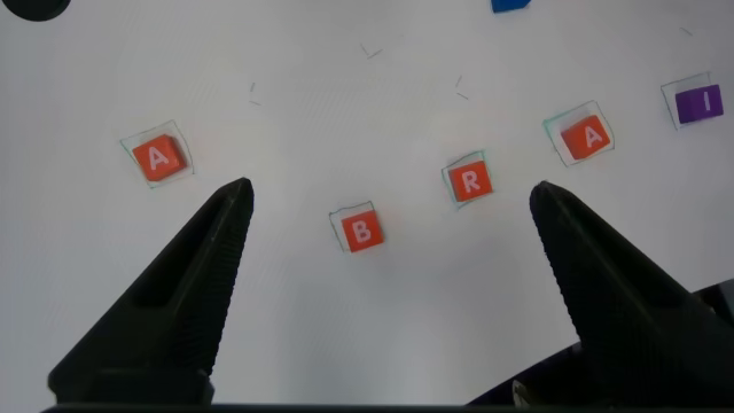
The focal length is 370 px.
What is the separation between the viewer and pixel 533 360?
1.138ft

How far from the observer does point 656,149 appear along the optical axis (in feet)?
1.150

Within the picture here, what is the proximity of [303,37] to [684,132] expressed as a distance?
0.371 metres

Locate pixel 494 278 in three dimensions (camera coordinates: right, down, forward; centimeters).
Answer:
(12.5, 6.8, 34.2)

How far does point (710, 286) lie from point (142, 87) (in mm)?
562

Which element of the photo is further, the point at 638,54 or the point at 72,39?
the point at 638,54

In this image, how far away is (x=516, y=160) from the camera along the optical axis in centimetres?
34.0

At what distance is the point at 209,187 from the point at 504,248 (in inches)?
10.66

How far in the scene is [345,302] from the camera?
33.3 centimetres

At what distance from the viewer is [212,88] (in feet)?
1.050

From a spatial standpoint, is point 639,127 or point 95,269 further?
point 639,127

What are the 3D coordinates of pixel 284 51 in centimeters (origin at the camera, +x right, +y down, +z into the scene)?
(-6.6, -13.5, 32.3)

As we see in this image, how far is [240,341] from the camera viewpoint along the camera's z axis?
32.7 cm

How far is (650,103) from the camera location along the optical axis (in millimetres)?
349

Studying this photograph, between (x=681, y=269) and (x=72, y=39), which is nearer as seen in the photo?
(x=72, y=39)

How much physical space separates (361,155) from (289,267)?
11.9 cm

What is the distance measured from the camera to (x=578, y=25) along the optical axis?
341mm

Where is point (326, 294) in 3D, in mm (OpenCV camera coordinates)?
(-30, 80, 331)

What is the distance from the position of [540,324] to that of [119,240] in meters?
0.388

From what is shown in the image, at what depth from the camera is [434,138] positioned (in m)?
0.334

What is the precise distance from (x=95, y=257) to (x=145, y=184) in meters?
0.076
